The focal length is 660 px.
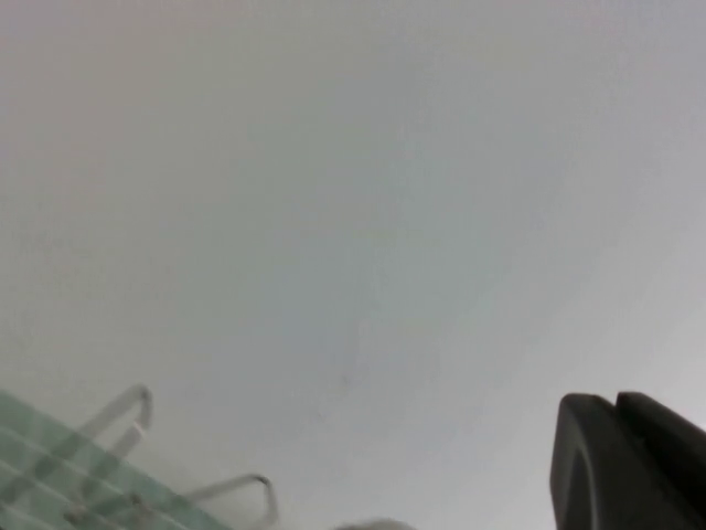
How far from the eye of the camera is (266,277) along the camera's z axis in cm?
54.8

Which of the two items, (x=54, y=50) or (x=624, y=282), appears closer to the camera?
(x=54, y=50)

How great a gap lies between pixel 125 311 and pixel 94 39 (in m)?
0.202

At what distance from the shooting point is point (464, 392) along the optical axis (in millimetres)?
637

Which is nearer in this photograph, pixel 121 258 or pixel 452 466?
pixel 121 258

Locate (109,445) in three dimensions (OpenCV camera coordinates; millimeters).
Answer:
(-204, 146, 573)

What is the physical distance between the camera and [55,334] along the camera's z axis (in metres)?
0.510

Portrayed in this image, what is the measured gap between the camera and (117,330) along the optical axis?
52.6 cm

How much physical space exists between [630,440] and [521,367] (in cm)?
54.5

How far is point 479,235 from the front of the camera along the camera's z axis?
542 millimetres

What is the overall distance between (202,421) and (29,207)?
0.239m

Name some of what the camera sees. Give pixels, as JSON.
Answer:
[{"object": "wire loop tops", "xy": [121, 414]}]

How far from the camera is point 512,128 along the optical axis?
1.616 ft

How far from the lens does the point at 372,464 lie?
0.675 meters

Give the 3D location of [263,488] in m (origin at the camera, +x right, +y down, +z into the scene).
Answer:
(-0.083, 0.209, 0.653)

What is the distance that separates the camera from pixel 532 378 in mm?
629

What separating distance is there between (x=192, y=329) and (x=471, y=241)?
240 millimetres

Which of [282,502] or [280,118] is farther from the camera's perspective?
[282,502]
